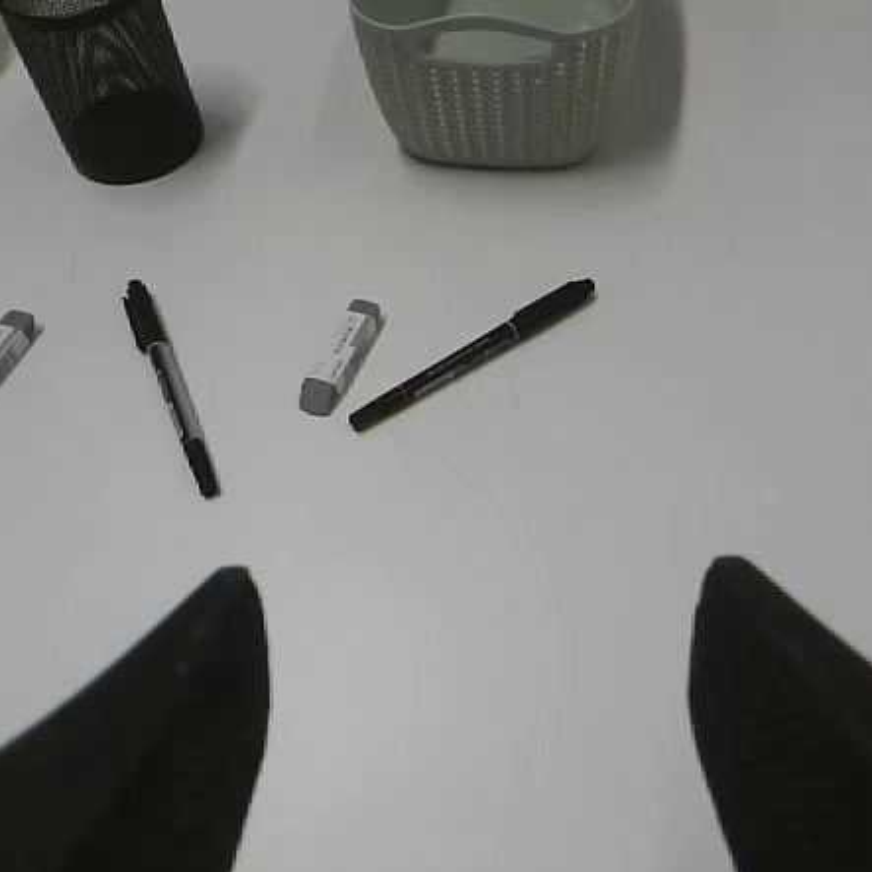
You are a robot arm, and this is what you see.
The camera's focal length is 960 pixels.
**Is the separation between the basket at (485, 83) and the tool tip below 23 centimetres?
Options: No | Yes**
No

